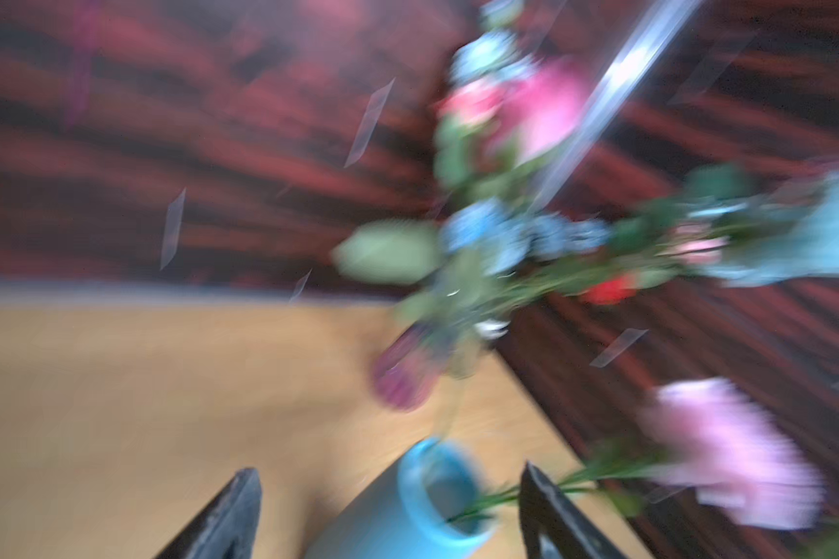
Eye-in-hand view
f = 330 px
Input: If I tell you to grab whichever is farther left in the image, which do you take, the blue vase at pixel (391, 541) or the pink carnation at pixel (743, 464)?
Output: The blue vase
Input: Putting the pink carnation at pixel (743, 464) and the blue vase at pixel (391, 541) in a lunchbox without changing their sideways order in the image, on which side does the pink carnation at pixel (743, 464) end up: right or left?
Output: Right
